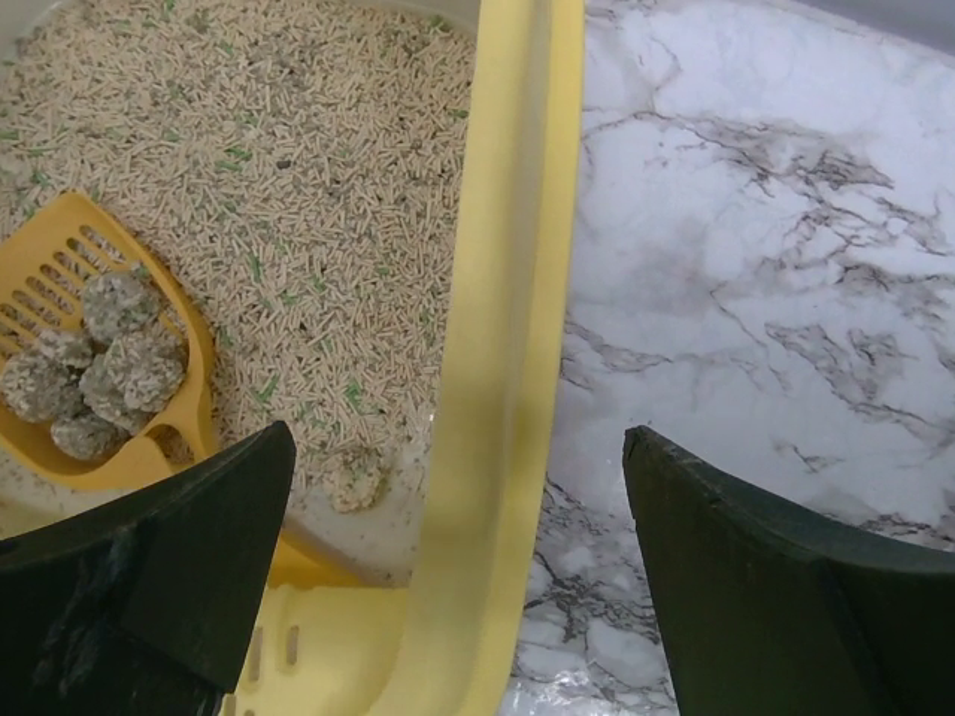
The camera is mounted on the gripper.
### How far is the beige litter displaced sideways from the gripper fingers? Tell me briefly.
From here, 3.6 inches left.

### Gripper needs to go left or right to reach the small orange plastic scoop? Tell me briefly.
From what I can see, left.

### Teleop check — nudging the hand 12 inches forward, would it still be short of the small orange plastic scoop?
Nope.

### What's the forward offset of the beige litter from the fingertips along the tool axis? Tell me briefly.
Looks like 6.9 inches.

